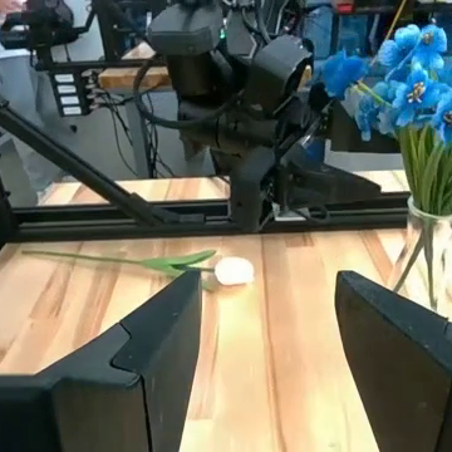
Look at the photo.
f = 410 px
Q: lateral offset of the white bud near (x=232, y=271) from the end effector's fingertips. (Unit: centimeters) Tell me briefly. -> Around 2.1 centimetres to the left.
How far ahead of the fingertips, along the approach axis, is the white bud near (x=232, y=271) (centimeters)? Tell me briefly. -> Still 35.5 centimetres.
